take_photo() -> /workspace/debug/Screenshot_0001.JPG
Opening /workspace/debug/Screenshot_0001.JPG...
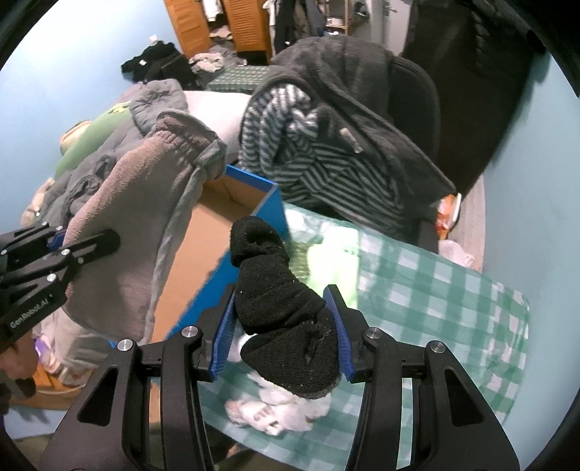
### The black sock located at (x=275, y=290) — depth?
96 mm

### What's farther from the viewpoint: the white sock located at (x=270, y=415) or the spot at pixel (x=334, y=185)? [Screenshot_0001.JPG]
the spot at pixel (x=334, y=185)

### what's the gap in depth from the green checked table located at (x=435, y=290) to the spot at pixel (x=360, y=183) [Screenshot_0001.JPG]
239 mm

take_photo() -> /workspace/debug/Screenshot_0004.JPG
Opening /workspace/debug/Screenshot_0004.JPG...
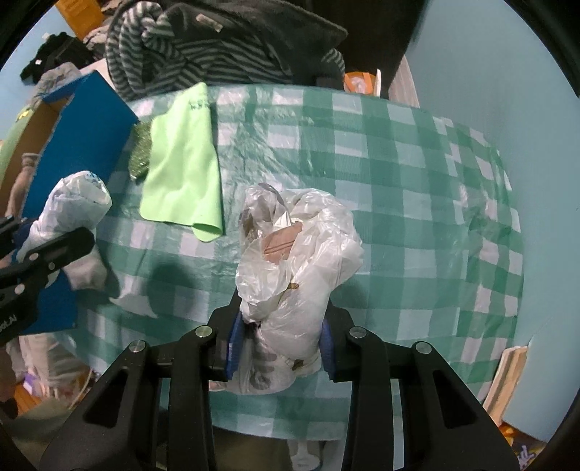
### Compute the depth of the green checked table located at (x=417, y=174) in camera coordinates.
200 mm

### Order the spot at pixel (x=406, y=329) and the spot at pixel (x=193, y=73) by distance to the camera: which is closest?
the spot at pixel (x=406, y=329)

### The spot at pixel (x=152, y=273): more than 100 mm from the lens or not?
yes

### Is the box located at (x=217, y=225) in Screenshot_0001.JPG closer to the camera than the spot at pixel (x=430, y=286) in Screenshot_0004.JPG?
no

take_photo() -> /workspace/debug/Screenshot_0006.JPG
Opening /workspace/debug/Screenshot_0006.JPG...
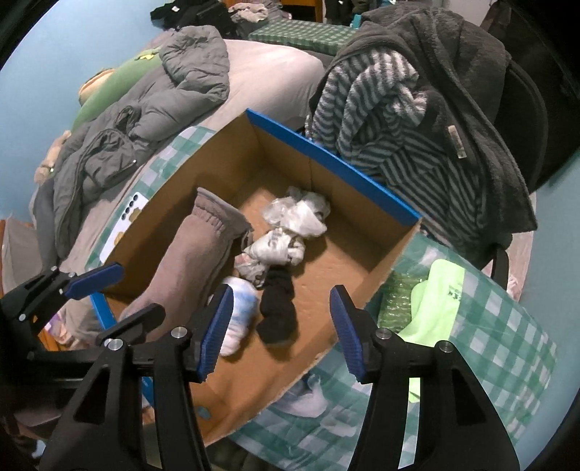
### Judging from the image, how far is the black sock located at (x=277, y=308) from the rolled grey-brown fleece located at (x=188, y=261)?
103 mm

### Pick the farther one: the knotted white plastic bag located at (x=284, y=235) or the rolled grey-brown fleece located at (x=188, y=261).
the knotted white plastic bag

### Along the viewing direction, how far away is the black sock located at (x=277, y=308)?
224 mm

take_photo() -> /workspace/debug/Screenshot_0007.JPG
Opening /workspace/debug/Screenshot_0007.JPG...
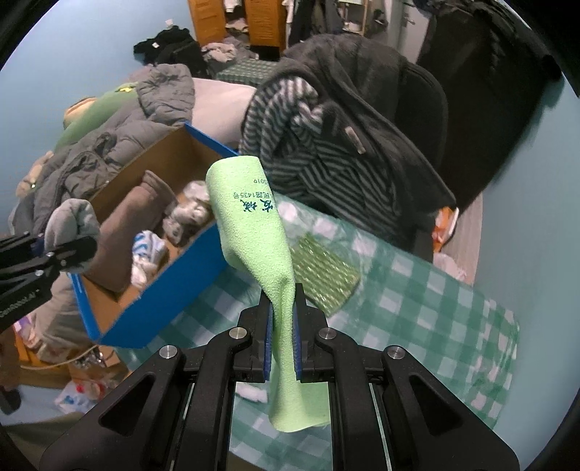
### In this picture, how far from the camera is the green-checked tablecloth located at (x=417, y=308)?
274 mm

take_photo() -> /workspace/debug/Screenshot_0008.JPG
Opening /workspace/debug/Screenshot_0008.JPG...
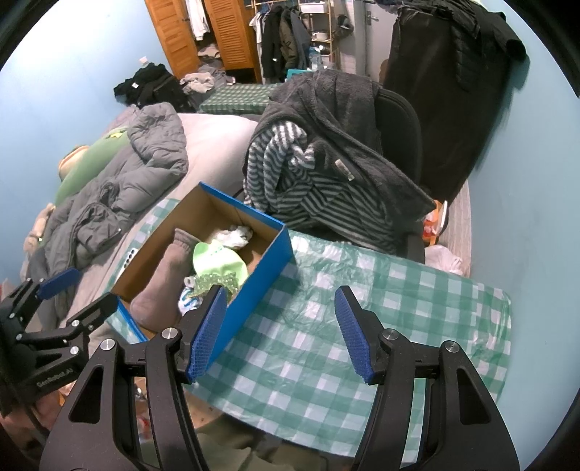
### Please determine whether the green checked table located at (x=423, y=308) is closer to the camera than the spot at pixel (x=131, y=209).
yes

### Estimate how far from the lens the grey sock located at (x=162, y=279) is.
360 mm

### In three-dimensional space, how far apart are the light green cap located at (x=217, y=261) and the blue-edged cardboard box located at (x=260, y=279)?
104 mm

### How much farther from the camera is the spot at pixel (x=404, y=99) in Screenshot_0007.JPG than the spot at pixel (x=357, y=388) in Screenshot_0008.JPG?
53 mm

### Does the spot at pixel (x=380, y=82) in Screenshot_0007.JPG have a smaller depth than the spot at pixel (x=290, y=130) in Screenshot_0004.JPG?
no

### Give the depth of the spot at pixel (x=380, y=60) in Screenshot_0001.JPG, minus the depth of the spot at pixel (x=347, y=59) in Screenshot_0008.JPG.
-1417 mm

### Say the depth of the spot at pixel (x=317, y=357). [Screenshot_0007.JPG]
69 mm

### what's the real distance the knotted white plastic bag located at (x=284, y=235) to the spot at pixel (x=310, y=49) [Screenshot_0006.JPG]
1448 mm

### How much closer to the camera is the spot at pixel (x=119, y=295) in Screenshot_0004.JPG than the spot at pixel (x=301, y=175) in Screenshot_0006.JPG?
86 mm

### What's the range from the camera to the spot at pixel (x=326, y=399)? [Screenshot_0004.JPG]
162 mm

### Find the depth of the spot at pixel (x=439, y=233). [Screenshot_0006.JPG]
420 mm

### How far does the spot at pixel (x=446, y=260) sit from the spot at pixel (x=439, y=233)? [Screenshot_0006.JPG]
250 mm

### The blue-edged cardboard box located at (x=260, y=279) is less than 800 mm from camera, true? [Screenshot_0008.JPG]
yes

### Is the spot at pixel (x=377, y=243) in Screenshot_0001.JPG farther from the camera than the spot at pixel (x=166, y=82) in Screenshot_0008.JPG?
no

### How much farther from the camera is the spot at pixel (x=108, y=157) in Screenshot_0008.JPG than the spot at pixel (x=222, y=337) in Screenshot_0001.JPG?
981 mm

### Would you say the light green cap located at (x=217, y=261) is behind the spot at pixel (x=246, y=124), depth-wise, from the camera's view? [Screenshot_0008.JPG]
no

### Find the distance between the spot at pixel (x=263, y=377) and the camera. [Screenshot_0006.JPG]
239 mm

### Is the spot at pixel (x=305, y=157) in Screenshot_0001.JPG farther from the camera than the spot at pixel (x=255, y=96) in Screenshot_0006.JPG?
no

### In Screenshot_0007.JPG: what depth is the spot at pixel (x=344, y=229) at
343 mm

